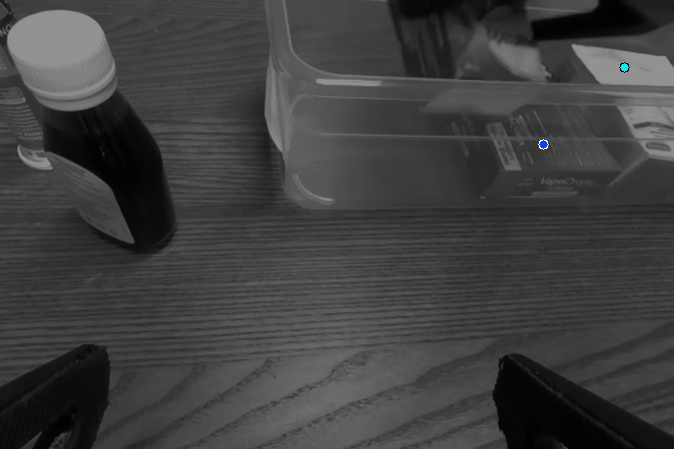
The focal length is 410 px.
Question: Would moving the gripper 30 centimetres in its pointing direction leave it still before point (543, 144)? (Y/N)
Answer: N

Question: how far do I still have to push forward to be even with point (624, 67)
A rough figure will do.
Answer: 23 centimetres

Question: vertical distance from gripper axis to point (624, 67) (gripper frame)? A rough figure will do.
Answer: Up: 5 centimetres

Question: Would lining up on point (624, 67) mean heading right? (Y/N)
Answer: Y

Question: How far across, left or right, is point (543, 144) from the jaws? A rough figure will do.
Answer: Right: 13 centimetres

